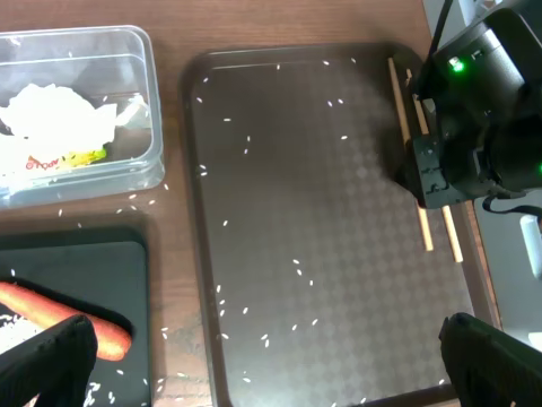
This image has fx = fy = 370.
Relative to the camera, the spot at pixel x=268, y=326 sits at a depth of 36.6 cm.
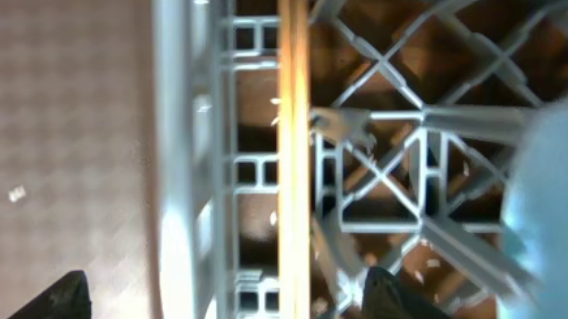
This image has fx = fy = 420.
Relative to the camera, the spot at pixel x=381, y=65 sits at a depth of 21.5 cm.
